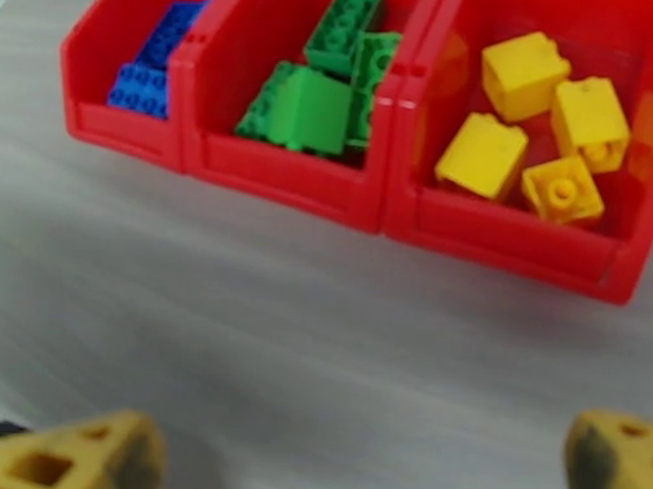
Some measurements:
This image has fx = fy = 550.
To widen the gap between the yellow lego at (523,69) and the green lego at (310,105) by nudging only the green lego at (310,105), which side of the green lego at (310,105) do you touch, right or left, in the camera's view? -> right
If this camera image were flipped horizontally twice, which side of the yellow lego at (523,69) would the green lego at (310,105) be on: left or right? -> left
